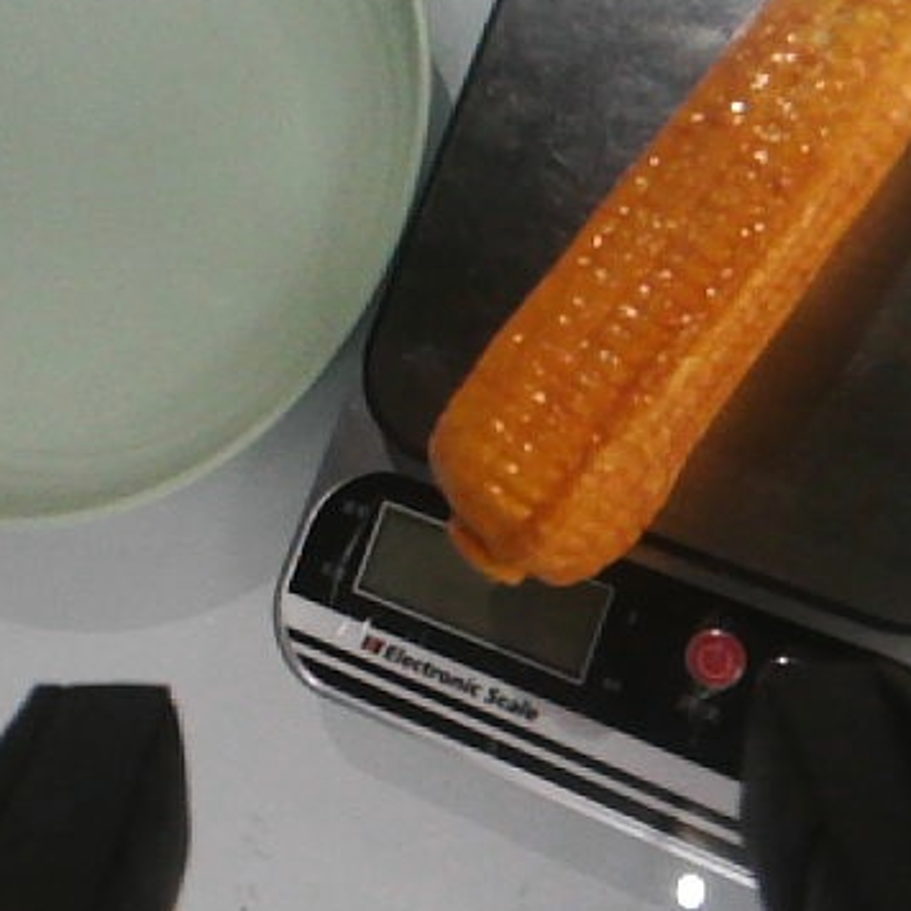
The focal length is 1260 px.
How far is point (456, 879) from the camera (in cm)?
28.5
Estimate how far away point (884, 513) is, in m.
0.237
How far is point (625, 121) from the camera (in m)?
0.263
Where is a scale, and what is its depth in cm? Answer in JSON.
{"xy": [871, 490], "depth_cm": 23.8}
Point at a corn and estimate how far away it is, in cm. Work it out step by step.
Pixel: (571, 428)
Edges: (615, 190), (788, 313)
Apparent span = sqrt((788 - 615)^2 + (313 - 190)^2) = 212 px
Real span: about 3.8 cm
Distance from the camera = focal length * real span / apparent span = 1260 * 3.8 / 212 = 22.6 cm
